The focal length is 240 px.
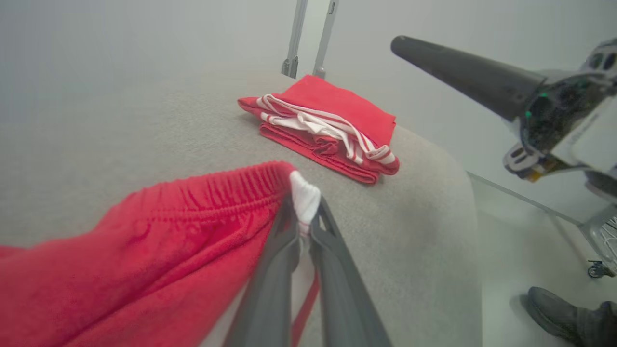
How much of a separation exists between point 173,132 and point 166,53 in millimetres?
470

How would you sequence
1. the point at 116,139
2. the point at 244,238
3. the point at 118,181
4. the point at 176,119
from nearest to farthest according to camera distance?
the point at 244,238 → the point at 118,181 → the point at 116,139 → the point at 176,119

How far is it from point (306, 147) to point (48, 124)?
25.2 centimetres

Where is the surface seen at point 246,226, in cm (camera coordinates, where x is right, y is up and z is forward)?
(-3.4, -2.3, 13.0)

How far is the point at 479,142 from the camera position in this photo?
82.4 centimetres

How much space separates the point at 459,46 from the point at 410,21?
16.7 cm

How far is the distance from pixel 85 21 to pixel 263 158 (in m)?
0.487

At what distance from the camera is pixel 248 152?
0.781 ft

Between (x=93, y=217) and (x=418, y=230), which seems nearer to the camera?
(x=93, y=217)

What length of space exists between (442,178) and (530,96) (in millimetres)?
186

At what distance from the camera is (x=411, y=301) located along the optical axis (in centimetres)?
17.6

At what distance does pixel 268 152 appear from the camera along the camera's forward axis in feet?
0.808

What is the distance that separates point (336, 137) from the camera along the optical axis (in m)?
0.253

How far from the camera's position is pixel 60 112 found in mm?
233

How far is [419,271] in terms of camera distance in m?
0.198

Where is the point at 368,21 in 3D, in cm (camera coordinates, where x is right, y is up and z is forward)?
(19.7, 53.2, 76.4)

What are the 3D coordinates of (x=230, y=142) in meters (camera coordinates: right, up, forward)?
(-0.080, 0.042, 0.243)

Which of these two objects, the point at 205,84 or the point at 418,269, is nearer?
the point at 418,269

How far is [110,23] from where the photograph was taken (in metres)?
0.442

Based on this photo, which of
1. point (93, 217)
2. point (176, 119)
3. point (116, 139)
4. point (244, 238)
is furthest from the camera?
point (176, 119)

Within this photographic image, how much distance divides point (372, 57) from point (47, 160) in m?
0.878

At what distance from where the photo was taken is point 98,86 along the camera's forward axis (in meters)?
0.482

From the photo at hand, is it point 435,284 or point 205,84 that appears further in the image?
point 205,84
